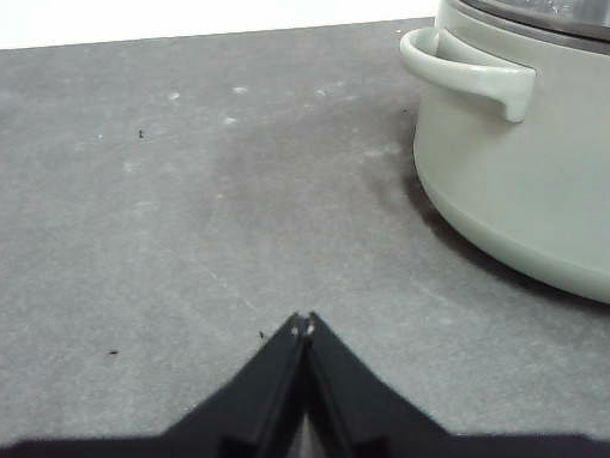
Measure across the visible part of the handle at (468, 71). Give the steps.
Physical span ≈ 6.5 cm
Edges: (400, 41), (528, 98)
Span in the image = √((528 − 400)² + (98 − 41)²) = 140 px
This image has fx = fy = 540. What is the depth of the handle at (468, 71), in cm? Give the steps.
Distance from the camera = focal length × physical span / span in the image = 540 × 6.5 / 140 = 25.1 cm
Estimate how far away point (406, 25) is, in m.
0.713
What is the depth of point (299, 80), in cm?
56.4
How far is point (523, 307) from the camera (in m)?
0.291
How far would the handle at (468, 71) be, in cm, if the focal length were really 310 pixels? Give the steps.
Distance from the camera = focal length × physical span / span in the image = 310 × 6.5 / 140 = 14.4 cm
